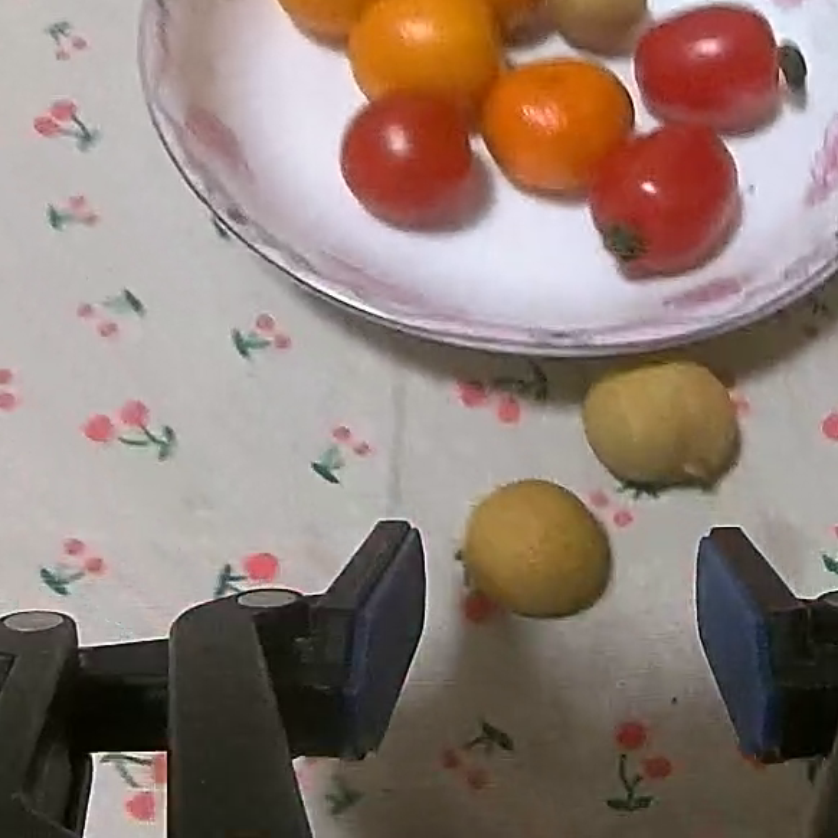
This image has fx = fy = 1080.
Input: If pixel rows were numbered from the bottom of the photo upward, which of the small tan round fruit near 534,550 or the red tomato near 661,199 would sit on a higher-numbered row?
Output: the red tomato
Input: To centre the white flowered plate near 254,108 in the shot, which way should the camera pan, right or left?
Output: left
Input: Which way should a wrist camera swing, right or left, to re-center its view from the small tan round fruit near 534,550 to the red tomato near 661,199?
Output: right
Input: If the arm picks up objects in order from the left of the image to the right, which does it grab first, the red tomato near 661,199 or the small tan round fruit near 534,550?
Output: the small tan round fruit
